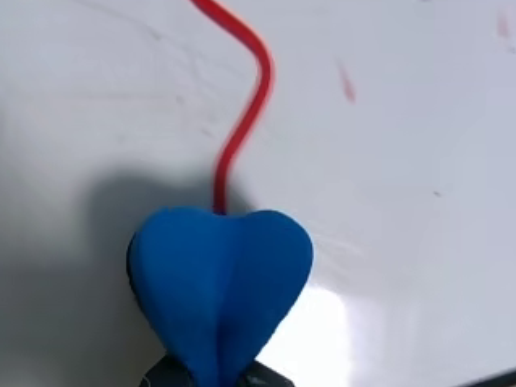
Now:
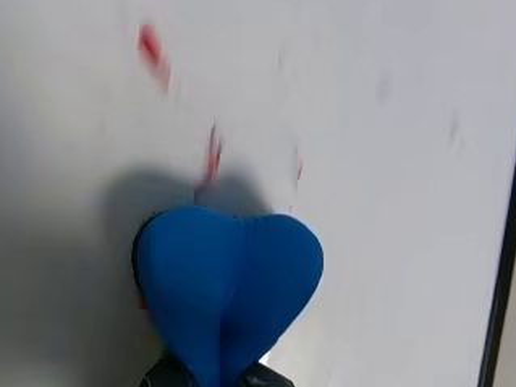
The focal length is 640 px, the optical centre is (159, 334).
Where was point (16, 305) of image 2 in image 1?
[108, 289]
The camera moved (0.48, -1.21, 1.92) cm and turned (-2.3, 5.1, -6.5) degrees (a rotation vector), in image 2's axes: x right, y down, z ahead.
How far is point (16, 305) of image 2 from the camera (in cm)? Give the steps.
Match in image 1: (108, 289)
Lens distortion: small
With the camera's turn undone = (108, 289) rotated by (2.3, -5.1, 6.5) degrees = (57, 254)
Parallax in y = 254 − 305 = -51 px
Pixels from centre = 254 − 334 = -80 px
Depth = (focal length × move down − pixels from centre × move ahead) / parallax = (640 × (-1.21) − (-80) × 1.92) / (-51) = (-774.4 − (-153.6)) / (-51) = -620.8 / (-51) = 12.2 cm
